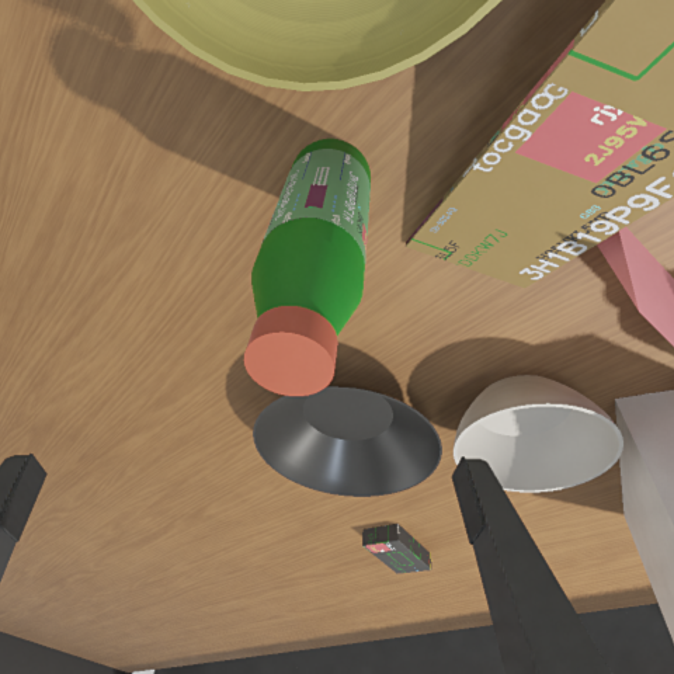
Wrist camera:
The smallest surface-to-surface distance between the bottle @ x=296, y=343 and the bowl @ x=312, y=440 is 10.9 cm.
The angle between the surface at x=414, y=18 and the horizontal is 51°.
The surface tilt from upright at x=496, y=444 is 32°.
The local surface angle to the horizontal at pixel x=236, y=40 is 53°.
